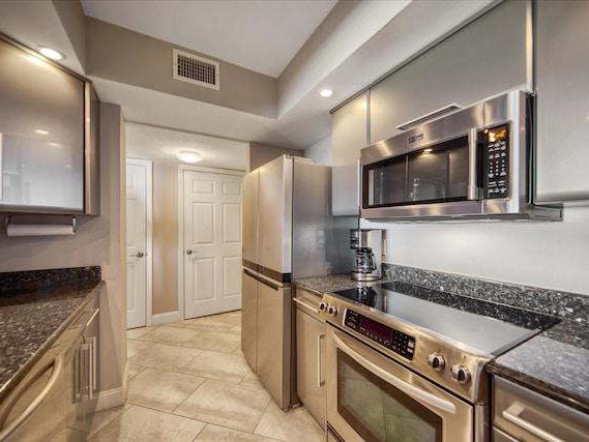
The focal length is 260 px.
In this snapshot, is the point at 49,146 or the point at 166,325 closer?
the point at 49,146

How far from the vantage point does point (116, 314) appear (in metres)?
1.93

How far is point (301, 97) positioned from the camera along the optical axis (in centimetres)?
181

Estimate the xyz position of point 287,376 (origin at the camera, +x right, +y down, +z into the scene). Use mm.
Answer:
(-48, 1062, 1801)

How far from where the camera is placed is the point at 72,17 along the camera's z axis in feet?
4.32

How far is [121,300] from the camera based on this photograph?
1.95 meters

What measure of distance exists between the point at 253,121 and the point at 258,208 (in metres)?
0.73

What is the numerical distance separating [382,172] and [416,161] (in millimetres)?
227

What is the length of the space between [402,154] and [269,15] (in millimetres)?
1123

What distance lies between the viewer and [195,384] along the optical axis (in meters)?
2.13

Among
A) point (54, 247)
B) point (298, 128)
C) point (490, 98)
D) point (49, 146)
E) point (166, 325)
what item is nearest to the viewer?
point (490, 98)

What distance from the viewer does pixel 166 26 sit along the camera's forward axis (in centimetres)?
162

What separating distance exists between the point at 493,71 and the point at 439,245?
0.92m

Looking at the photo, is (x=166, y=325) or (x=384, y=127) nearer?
(x=384, y=127)

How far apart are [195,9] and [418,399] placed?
2.16m

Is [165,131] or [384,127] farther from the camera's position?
[165,131]

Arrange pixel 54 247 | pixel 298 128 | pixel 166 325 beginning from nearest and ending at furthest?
pixel 54 247, pixel 298 128, pixel 166 325

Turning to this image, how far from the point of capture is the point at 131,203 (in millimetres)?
3340

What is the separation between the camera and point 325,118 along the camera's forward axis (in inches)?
85.0

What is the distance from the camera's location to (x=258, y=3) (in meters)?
1.46

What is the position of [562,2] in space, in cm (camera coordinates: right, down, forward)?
(88, -72, 86)

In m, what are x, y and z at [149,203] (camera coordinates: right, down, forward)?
(-1.88, -0.23, 3.43)

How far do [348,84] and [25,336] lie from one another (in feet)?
6.35
